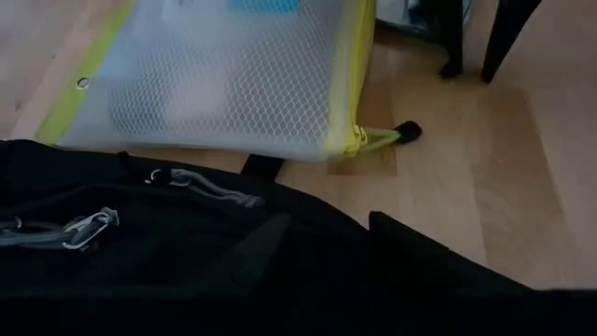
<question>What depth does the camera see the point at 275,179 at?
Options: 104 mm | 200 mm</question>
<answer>200 mm</answer>
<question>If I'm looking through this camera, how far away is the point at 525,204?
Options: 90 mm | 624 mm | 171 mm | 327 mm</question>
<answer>171 mm</answer>
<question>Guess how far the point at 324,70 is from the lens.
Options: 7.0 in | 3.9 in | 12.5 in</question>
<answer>7.0 in</answer>
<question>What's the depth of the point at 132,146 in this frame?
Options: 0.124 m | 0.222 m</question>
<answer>0.222 m</answer>
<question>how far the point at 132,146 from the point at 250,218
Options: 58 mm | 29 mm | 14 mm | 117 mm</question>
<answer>117 mm</answer>
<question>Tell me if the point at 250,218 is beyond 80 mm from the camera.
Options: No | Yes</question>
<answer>Yes</answer>
